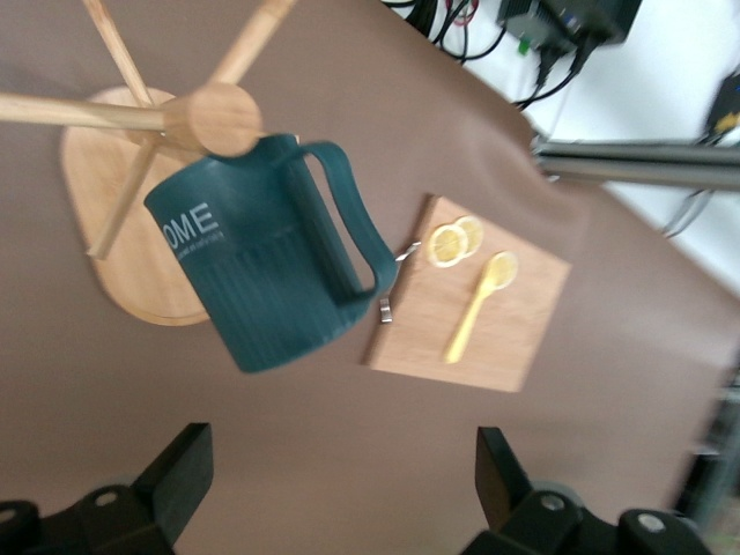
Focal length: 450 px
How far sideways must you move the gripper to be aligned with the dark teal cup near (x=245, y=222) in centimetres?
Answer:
left by 4.4 cm
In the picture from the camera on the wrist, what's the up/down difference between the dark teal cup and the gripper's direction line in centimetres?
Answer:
up by 8.5 cm
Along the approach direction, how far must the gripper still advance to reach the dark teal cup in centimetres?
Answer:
3.5 cm
